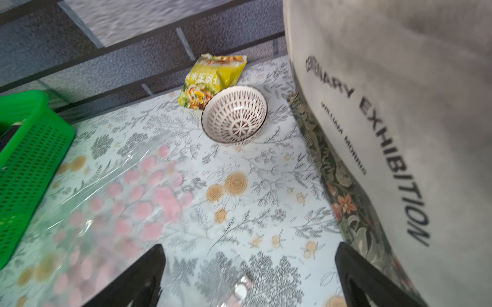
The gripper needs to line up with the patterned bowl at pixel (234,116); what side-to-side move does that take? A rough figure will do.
Left: 30 millimetres.
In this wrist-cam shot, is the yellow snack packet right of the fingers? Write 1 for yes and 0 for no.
0
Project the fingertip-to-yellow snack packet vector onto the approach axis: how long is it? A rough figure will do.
316 millimetres.
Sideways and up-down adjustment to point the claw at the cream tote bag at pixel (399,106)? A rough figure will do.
Right: 81 millimetres, then up: 68 millimetres.
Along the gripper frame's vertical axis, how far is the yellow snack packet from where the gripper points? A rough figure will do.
Up: 63 millimetres.
